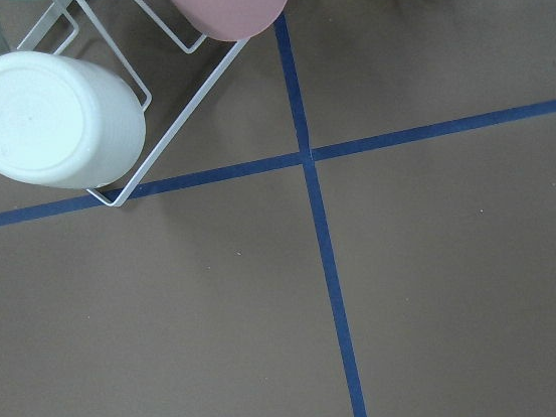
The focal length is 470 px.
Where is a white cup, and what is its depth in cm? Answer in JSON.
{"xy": [60, 122], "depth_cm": 20.3}
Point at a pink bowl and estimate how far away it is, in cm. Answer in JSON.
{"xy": [225, 15], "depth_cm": 27.7}
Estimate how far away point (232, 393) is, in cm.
36.3
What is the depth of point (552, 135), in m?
0.363
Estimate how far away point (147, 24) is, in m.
0.355
